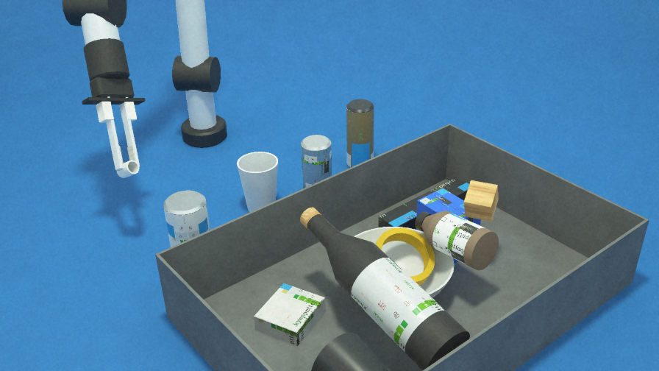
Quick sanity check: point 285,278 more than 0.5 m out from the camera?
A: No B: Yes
B
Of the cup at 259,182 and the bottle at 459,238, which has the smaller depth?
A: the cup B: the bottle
B
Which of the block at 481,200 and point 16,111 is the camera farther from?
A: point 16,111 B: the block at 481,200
A
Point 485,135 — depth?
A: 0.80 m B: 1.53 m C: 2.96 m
B
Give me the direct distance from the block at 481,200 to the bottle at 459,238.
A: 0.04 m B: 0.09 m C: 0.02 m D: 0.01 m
B
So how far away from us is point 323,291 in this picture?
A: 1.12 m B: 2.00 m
A
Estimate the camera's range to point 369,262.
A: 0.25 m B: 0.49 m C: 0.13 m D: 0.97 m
D
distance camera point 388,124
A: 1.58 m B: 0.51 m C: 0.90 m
A
